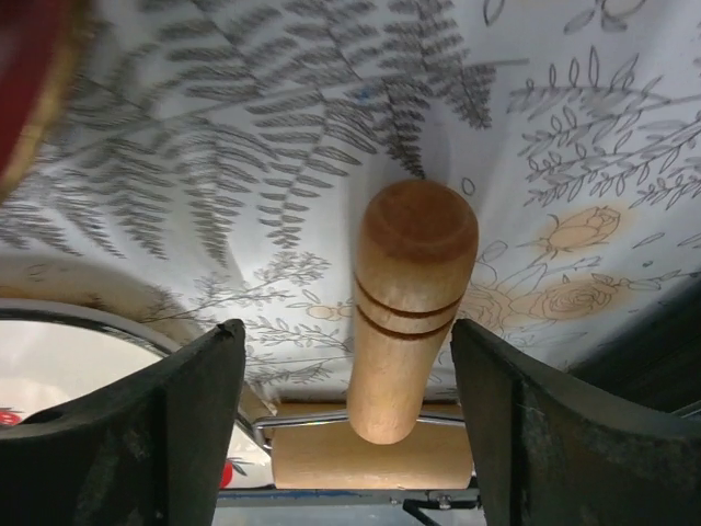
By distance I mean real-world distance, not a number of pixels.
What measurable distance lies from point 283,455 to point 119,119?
0.569 ft

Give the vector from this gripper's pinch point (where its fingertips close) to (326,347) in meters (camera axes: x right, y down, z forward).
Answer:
(-0.009, 0.014, 0.042)

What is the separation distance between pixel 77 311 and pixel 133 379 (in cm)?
5.7

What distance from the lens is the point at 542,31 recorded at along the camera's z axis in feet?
0.282

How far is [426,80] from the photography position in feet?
0.309

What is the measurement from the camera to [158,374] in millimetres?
97

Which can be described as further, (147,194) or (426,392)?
(426,392)

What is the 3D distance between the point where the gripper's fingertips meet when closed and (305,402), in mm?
95

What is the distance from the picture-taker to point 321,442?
0.224m

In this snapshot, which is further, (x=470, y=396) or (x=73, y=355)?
(x=73, y=355)

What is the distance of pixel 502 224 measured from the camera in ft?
0.425

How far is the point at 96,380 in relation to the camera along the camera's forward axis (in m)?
0.211

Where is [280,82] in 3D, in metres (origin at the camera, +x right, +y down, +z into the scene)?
(-0.014, -0.036, 0.094)

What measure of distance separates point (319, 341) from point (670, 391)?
12.3cm

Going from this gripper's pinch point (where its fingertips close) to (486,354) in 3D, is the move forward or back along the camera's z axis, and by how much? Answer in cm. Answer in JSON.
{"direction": "back", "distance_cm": 3.9}

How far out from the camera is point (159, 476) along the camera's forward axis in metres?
0.083

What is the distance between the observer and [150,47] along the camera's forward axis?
0.088 meters

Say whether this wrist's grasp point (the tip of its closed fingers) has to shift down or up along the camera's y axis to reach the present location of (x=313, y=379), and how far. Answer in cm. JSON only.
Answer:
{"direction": "down", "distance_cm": 3.4}

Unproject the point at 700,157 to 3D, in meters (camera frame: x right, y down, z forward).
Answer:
(0.082, -0.025, 0.110)

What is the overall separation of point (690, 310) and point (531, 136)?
0.322 ft

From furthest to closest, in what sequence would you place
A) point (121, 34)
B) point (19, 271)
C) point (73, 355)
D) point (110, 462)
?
point (73, 355) → point (19, 271) → point (121, 34) → point (110, 462)

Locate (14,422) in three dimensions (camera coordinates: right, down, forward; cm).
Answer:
(-18.8, 8.9, 26.1)

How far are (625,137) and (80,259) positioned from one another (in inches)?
5.91

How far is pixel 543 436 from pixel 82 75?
0.108 metres

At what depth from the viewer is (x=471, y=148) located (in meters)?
0.108

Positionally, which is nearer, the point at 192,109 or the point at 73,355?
the point at 192,109

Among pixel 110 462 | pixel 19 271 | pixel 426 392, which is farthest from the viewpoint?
pixel 426 392
